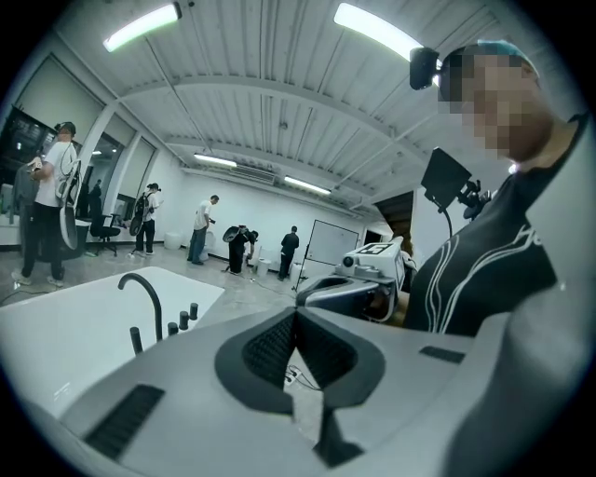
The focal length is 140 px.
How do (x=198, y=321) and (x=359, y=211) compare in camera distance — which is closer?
(x=198, y=321)

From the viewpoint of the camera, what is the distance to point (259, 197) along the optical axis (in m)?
3.855

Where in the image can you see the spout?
[155, 301]

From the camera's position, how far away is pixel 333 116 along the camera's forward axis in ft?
4.734

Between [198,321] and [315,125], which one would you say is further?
[315,125]

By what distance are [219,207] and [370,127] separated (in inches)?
153.87

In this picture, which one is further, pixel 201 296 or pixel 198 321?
pixel 201 296

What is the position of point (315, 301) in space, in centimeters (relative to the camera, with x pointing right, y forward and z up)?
(1.7, 12.4, -5.9)

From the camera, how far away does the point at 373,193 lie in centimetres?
297.6

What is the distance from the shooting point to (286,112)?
1.527 m

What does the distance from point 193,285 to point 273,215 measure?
10.513 feet

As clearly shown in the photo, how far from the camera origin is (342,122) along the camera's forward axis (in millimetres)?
1493

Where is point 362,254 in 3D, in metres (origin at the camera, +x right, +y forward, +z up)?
(0.098, 0.197, -0.025)

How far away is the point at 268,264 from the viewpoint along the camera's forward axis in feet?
11.601

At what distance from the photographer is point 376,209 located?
3605 mm

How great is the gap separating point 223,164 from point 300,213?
2.576 m

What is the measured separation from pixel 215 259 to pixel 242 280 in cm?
143.1

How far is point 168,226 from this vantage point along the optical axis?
327.7 cm
